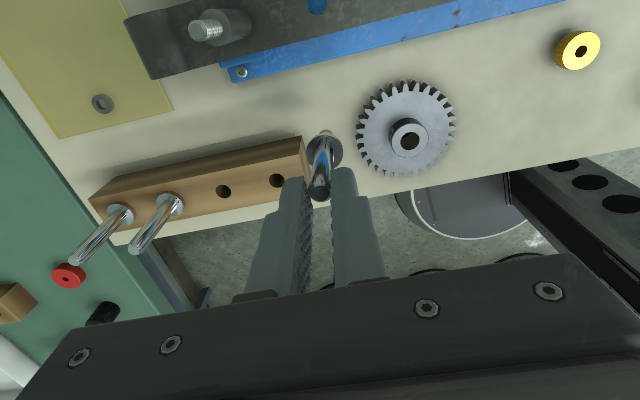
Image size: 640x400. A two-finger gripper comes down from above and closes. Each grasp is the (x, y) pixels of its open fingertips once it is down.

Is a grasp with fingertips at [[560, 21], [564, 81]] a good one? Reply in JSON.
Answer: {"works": true}

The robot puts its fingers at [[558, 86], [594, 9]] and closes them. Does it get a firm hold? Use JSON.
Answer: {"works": true}

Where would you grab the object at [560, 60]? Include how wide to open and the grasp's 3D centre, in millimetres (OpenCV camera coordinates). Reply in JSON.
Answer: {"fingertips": [[554, 81], [587, 15]], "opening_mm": 49, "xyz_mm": [204, -122, 257]}

